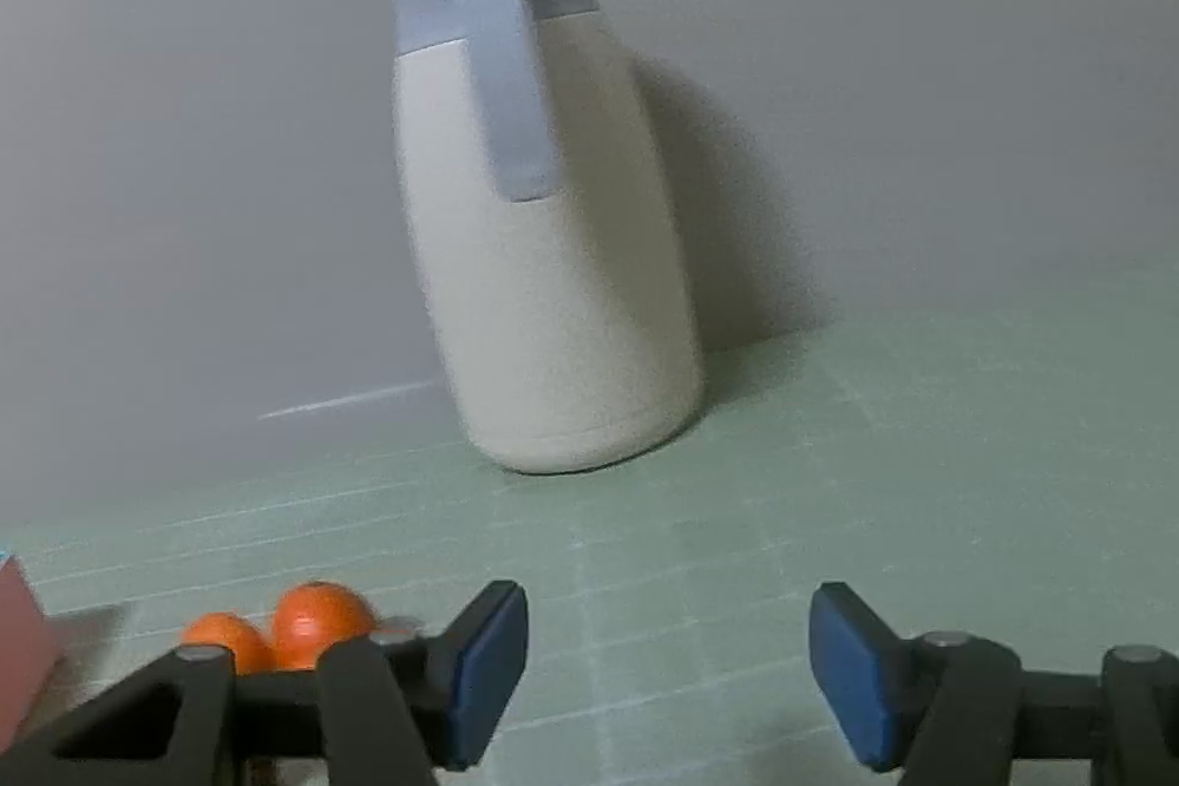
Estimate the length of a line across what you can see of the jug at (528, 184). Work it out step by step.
Actual size ≈ 12.1 cm
Opposite edges: (406, 212), (658, 155)
Apparent size = √((658 − 406)² + (212 − 155)²) = 258 px
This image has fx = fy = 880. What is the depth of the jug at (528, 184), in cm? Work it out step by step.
Distance from the camera = focal length × actual size ÷ apparent size = 880 × 12.1 ÷ 258 = 41.3 cm
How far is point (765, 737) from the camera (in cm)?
24.5
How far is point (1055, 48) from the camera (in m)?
0.50
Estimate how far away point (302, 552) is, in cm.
39.5
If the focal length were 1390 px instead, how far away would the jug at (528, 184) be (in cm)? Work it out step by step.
Distance from the camera = focal length × actual size ÷ apparent size = 1390 × 12.1 ÷ 258 = 65.2 cm
